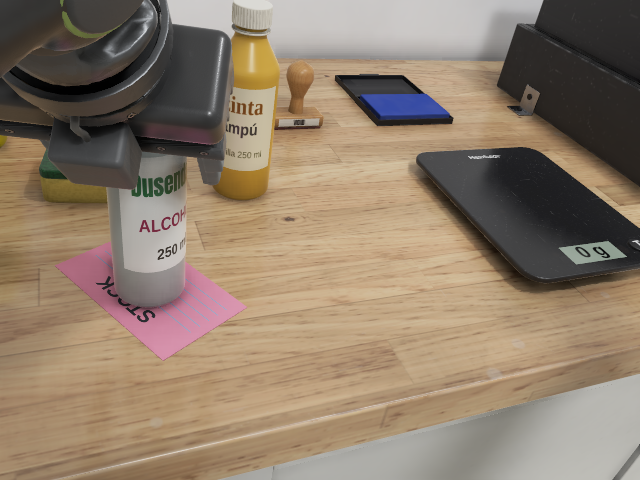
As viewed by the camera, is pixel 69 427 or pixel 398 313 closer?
pixel 69 427

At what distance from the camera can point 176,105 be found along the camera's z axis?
0.821 ft

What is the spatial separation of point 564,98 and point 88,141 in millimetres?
685

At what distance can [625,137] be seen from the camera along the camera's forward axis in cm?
69.0

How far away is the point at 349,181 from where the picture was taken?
603 millimetres

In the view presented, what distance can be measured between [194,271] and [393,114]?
378 millimetres

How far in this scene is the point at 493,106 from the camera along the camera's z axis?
83.6cm

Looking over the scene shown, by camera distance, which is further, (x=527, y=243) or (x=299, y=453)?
(x=527, y=243)

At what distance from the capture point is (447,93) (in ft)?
2.793

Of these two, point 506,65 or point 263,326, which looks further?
point 506,65

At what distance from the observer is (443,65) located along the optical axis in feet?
3.126

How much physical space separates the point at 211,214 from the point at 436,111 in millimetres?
370

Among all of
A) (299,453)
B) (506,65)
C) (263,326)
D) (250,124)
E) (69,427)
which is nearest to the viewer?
(69,427)

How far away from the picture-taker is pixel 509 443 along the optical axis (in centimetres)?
59.8

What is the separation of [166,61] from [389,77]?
66.5 cm

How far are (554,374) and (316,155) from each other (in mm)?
332

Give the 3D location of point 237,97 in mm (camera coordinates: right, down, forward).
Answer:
(-68, -118, 482)

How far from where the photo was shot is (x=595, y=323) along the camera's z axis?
47.4cm

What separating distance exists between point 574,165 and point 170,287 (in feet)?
1.736

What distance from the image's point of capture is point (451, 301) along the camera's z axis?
1.543 feet

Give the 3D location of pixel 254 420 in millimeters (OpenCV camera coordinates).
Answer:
(-40, 109, 353)

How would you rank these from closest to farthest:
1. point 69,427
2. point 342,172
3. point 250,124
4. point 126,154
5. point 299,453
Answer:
point 126,154 → point 69,427 → point 299,453 → point 250,124 → point 342,172

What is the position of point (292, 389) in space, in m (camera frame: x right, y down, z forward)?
(-0.018, 0.096, 0.376)
